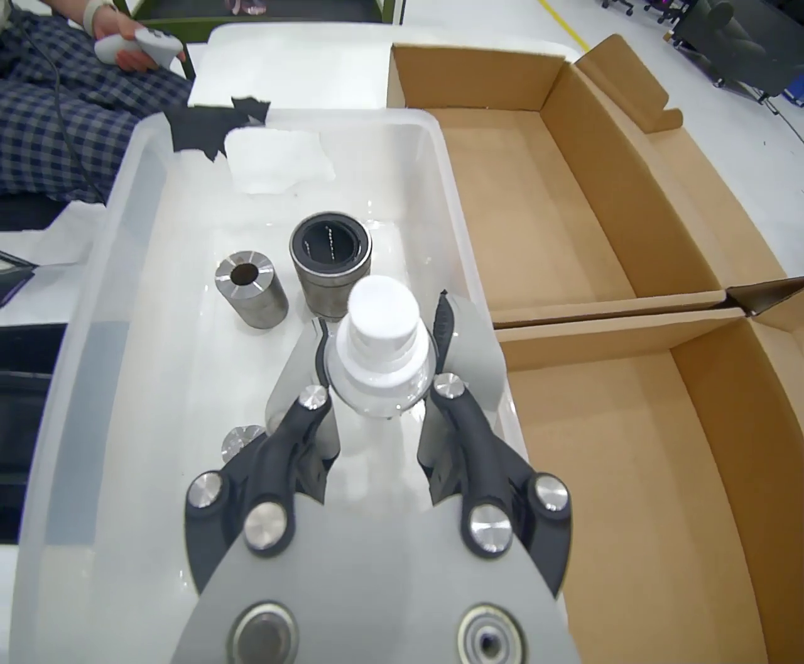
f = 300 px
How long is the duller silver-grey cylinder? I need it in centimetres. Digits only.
6.0
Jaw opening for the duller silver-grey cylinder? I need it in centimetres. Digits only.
3.8
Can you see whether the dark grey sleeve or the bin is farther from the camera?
dark grey sleeve
